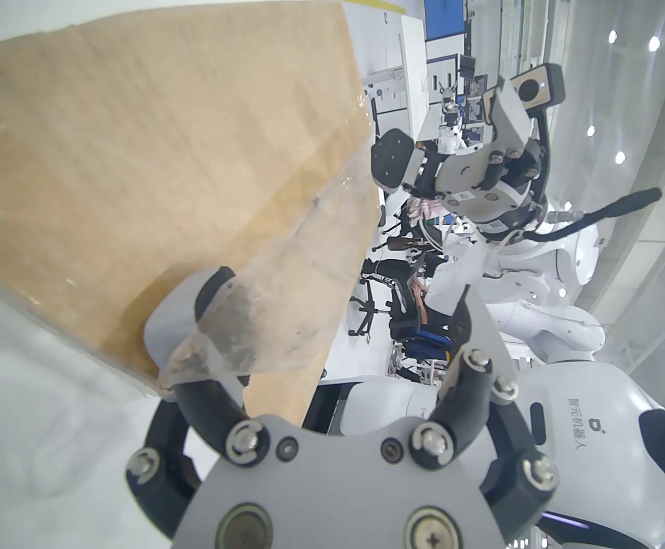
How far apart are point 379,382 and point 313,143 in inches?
26.17

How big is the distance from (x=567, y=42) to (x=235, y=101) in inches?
284.47

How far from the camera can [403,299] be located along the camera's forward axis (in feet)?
7.158

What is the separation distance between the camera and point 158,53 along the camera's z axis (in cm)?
8.3

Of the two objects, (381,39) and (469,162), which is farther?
(381,39)

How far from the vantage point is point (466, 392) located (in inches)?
2.80

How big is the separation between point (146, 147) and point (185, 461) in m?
0.104

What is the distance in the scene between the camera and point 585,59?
3.794 m

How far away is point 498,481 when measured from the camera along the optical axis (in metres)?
0.062

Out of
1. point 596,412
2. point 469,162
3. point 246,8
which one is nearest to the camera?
point 246,8

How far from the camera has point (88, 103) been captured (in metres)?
0.067

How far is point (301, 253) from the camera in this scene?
18.2cm

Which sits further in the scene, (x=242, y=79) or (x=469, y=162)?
(x=469, y=162)

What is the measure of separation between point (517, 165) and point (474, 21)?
6.931 meters

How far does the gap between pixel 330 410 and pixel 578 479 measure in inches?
24.09

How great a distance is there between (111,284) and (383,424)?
649mm

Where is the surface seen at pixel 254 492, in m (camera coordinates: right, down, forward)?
(-0.018, 0.045, 0.049)

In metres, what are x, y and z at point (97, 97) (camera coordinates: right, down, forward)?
(-0.074, -0.054, 0.069)

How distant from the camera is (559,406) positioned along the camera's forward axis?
38.3 cm

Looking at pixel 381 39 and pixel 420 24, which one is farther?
pixel 381 39

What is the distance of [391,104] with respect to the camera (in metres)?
2.560

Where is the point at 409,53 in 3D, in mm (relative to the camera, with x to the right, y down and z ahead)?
(362, -1152, 1233)

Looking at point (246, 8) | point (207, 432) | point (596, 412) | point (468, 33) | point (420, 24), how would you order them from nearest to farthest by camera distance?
point (207, 432) < point (246, 8) < point (596, 412) < point (420, 24) < point (468, 33)
